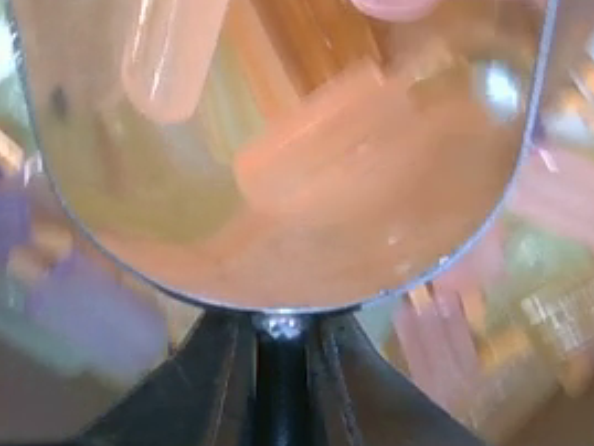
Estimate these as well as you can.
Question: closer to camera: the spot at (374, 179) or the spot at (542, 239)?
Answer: spot at (374, 179)

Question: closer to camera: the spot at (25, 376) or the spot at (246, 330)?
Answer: spot at (246, 330)

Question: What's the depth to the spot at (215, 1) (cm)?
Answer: 10.9

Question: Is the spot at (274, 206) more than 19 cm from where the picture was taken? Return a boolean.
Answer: false

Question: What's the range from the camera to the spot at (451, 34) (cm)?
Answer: 11.0

